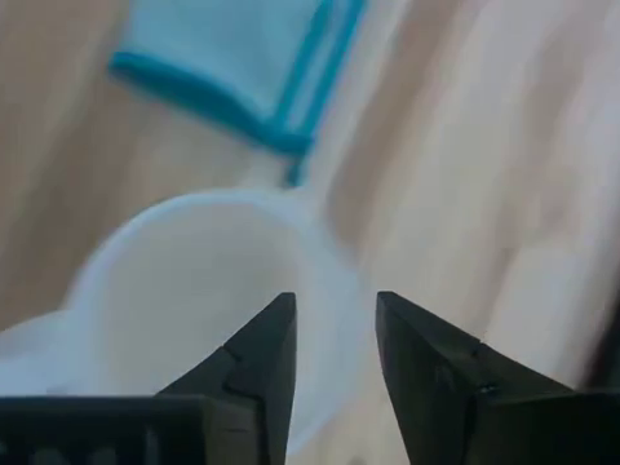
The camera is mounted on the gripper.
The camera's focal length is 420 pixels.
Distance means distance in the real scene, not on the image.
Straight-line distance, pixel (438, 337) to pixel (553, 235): 23.9 centimeters.
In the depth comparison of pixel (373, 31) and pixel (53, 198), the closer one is pixel (53, 198).
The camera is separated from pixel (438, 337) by 7.7 centimeters.
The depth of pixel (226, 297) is 20.5 centimeters.
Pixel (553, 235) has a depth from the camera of 27.4 centimeters.
